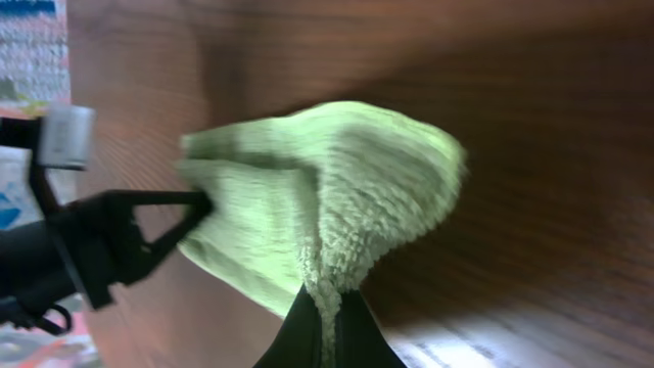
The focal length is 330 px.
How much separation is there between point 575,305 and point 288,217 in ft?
0.473

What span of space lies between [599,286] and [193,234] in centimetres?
26.6

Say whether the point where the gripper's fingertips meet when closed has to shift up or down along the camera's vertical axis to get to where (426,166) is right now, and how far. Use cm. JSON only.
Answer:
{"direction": "up", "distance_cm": 4.2}

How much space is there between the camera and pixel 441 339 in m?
0.150

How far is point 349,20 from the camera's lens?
170 mm

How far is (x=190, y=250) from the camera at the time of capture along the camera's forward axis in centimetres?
28.6

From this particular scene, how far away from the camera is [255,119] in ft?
0.768

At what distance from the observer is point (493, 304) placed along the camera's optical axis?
0.133m

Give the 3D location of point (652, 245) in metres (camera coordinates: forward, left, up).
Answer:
(0.099, -0.099, -0.019)

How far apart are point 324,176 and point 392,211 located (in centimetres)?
4.3

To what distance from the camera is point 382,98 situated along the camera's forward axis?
16.0cm

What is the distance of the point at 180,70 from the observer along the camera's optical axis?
0.311 metres

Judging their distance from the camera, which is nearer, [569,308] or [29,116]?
[569,308]

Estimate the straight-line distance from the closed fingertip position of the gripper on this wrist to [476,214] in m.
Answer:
0.077

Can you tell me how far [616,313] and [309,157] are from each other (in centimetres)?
14.8

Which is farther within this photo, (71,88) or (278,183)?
(71,88)

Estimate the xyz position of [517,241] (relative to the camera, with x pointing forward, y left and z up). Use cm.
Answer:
(12.5, -7.3, -2.2)

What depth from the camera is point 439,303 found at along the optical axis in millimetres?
149

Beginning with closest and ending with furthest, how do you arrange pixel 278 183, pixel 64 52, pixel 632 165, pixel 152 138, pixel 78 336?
pixel 632 165 → pixel 278 183 → pixel 152 138 → pixel 64 52 → pixel 78 336

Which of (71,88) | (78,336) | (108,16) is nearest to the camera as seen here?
(108,16)

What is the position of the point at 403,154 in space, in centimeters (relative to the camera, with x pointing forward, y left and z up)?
(15.3, -3.7, 1.3)

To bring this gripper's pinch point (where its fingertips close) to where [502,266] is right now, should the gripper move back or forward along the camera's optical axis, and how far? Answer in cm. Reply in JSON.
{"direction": "forward", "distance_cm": 3.4}

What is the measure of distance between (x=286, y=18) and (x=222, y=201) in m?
0.138

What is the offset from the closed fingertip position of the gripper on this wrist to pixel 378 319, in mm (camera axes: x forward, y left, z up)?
(79, -29, -37)

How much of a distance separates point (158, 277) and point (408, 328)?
0.347 m

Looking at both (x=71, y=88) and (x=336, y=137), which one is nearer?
(x=336, y=137)

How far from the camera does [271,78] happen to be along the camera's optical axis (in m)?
0.218
